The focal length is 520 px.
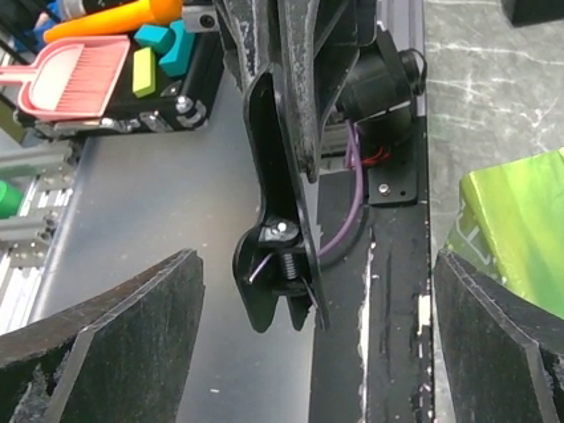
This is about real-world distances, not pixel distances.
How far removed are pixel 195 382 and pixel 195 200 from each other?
0.22 meters

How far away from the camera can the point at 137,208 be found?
704 millimetres

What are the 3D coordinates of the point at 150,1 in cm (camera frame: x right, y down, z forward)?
(-17.8, -28.5, 72.1)

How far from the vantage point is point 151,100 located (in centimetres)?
69.8

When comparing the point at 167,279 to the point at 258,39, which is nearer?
the point at 167,279

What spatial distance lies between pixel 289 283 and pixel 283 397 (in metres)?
0.38

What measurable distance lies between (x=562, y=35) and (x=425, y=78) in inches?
6.83

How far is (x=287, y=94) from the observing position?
14.8cm

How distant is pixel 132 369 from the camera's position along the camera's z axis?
0.10 metres

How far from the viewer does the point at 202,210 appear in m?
0.66

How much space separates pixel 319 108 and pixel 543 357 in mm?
120

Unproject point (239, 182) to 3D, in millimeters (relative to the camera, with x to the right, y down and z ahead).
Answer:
(-52, -37, 659)

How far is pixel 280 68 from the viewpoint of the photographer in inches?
5.86

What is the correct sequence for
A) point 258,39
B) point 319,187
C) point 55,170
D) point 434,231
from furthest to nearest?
point 55,170
point 319,187
point 434,231
point 258,39

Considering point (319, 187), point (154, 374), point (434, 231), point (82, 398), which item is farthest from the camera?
point (319, 187)

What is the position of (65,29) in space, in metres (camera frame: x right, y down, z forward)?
(-0.318, -0.269, 0.797)

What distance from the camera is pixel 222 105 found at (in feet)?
2.41

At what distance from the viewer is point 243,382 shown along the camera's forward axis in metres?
0.54

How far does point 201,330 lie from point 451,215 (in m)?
0.30

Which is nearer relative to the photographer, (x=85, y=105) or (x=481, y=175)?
(x=481, y=175)

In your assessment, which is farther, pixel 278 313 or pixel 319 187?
pixel 319 187

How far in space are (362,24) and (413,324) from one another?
36.3cm

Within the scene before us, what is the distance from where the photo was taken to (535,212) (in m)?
0.31
